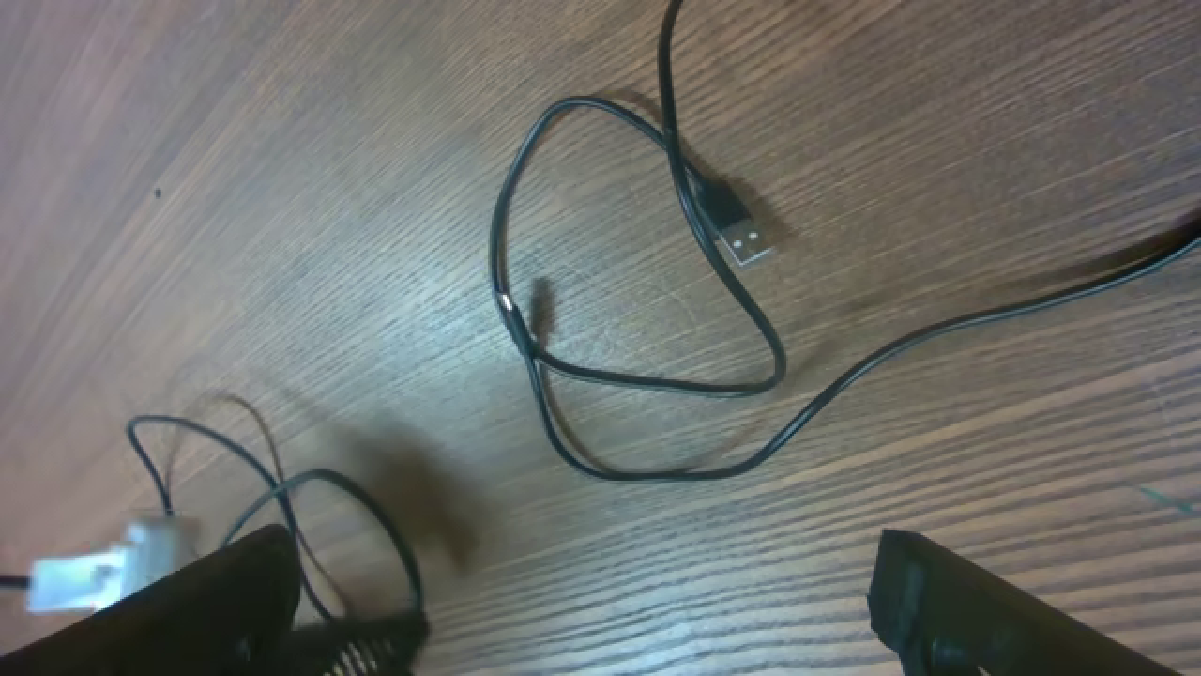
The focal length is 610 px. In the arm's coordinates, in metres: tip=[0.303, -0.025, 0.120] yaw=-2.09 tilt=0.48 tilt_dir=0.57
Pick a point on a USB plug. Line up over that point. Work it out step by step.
USB plug: pixel (744, 237)
Spot straight below the gripper: (757, 365)
Offset right in the image ≈ -0.005 m
Offset up in the image ≈ 0.045 m
Image right, in the arm's axes = (cos(yaw), sin(yaw)) = (cos(-2.09), sin(-2.09)) = (-0.496, -0.868)
Image up, in the arm's axes = (-sin(yaw), cos(yaw)) = (0.868, -0.496)
Move = offset right * image right + offset up * image up = -0.005 * (-0.496, -0.868) + 0.045 * (0.868, -0.496) = (0.042, -0.018) m
Target = tip + move = (0.303, -0.025) + (0.042, -0.018) = (0.345, -0.043) m
Distance to move = sqrt(0.042^2 + (-0.018)^2) = 0.046 m
Lined up already (within 0.02 m)? 0.046 >= 0.02, so no
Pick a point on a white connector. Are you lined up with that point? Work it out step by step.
White connector: pixel (85, 562)
Spot straight below the gripper: (757, 365)
Offset right in the image ≈ -0.243 m
Offset up in the image ≈ -0.087 m
Image right, in the arm's axes = (cos(yaw), sin(yaw)) = (cos(-2.09), sin(-2.09)) = (-0.496, -0.868)
Image up, in the arm's axes = (-sin(yaw), cos(yaw)) = (0.868, -0.496)
Move = offset right * image right + offset up * image up = -0.243 * (-0.496, -0.868) + (-0.087) * (0.868, -0.496) = (0.045, 0.254) m
Target = tip + move = (0.303, -0.025) + (0.045, 0.254) = (0.348, 0.229) m
Distance to move = sqrt(0.045^2 + 0.254^2) = 0.258 m
Lined up (within 0.02 m)? 0.258 >= 0.02, so no
